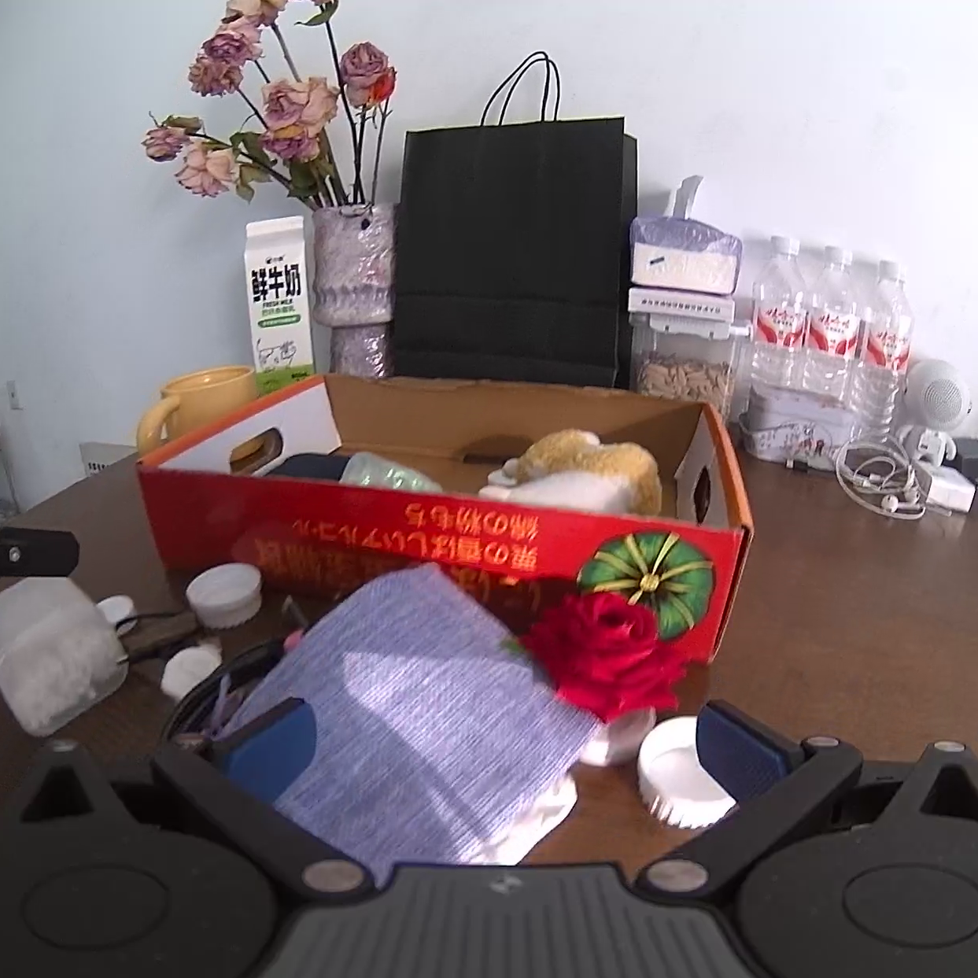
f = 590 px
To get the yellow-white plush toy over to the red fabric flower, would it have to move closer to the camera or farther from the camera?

Closer

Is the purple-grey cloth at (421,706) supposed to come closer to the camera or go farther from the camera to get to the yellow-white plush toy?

Farther

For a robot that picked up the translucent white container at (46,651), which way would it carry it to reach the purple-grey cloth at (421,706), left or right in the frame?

Right

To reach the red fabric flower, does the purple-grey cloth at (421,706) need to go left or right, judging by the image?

Right

